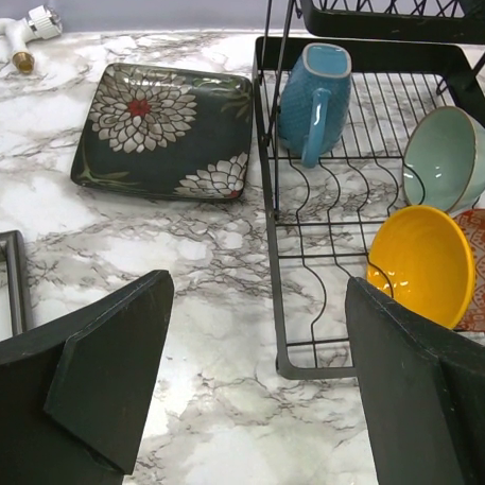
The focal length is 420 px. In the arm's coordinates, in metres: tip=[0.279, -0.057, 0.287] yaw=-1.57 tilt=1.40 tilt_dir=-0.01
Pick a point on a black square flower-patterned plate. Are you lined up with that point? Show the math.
Black square flower-patterned plate: pixel (167, 135)
Where the gripper would land if it went straight down: (229, 402)
Gap right in the image ~ -0.090 m
Gap up in the image ~ 0.300 m
Image right, in the arm's axes = (cos(yaw), sin(yaw)) = (cos(-1.57), sin(-1.57)) = (0.001, -1.000)
Image up, in the arm's axes = (-sin(yaw), cos(yaw)) = (1.000, 0.001)
Move = gap right * image right + gap up * image up = -0.090 * (0.001, -1.000) + 0.300 * (1.000, 0.001) = (0.300, 0.090) m
Target = tip + move = (0.279, -0.057) + (0.300, 0.090) = (0.579, 0.033) m
Length of the move = sqrt(0.300**2 + 0.090**2) = 0.313 m
Lined up (within 0.02 m)? 0.313 >= 0.02, so no
